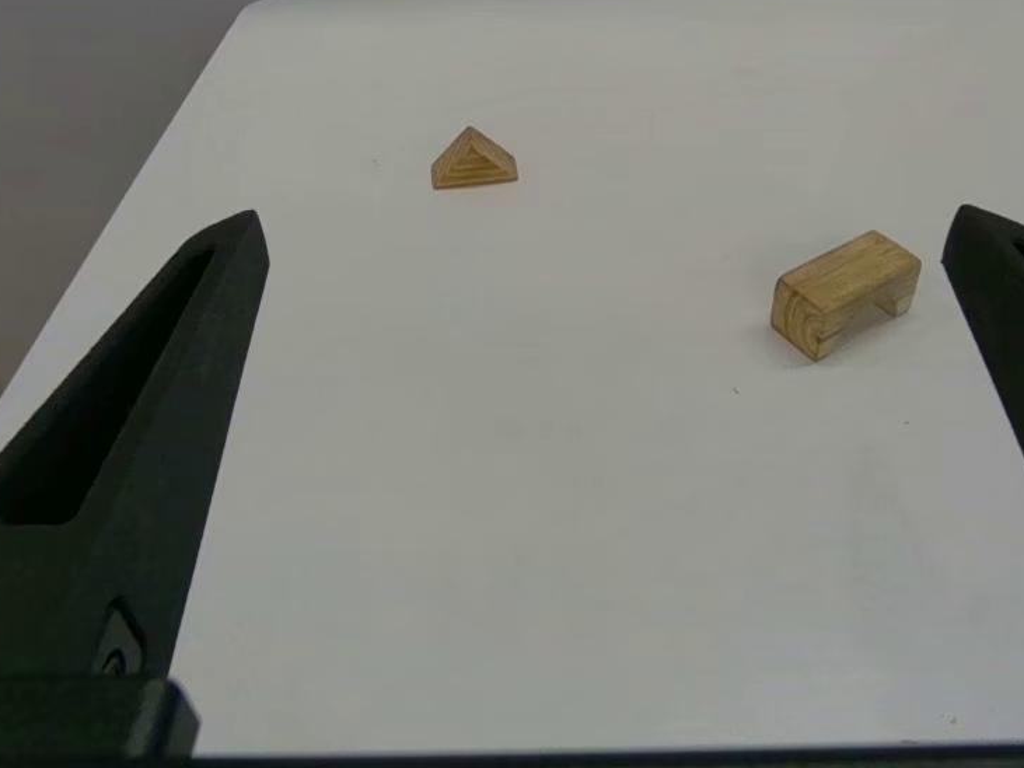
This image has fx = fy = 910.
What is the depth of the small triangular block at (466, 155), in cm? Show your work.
Real size: about 4.1 cm
Opposite edges: (435, 159), (507, 152)
Size in pixels = sqrt((507 - 435)^2 + (159 - 152)^2) = 72 px
Depth = focal length * real size / size in pixels = 910 * 4.1 / 72 = 51.8 cm
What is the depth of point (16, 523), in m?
0.077
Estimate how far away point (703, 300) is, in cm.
42.8
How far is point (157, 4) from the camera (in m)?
0.725
